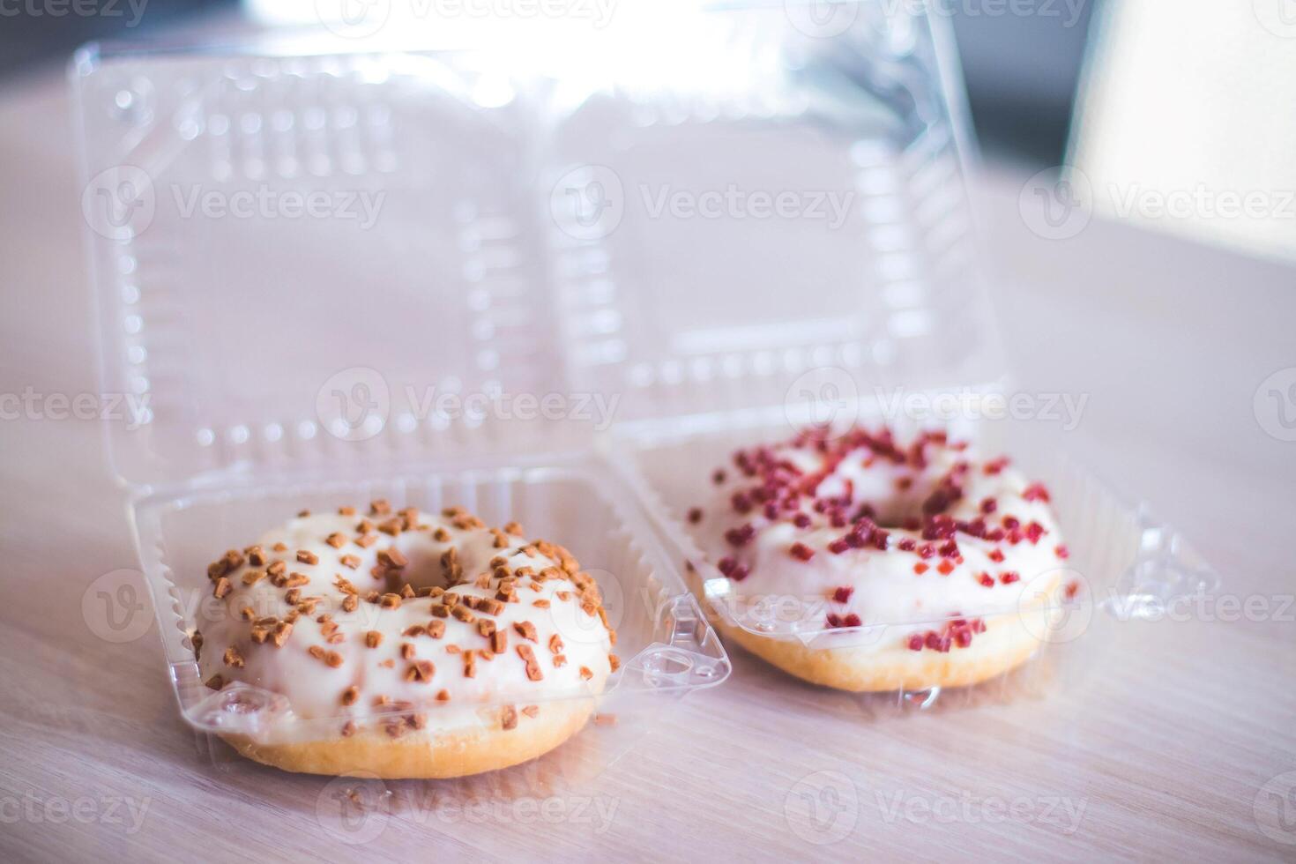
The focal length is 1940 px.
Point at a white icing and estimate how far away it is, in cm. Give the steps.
Position in the image: (375, 665)
Edges: (204, 621), (608, 637)
Apparent span = √((608 − 204)² + (637 − 621)²) = 404 px
Actual span ≈ 8.5 cm
Distance = focal length × actual span / apparent span = 1940 × 8.5 / 404 = 40.8 cm
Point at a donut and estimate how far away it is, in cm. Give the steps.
Position in the image: (405, 644)
Edges: (196, 632), (615, 656)
Apparent span = √((615 − 196)² + (656 − 632)²) = 420 px
Actual span ≈ 8.9 cm
Distance = focal length × actual span / apparent span = 1940 × 8.9 / 420 = 41.1 cm
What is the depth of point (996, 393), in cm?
56.1
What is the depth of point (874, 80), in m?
0.583
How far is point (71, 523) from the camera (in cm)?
50.3
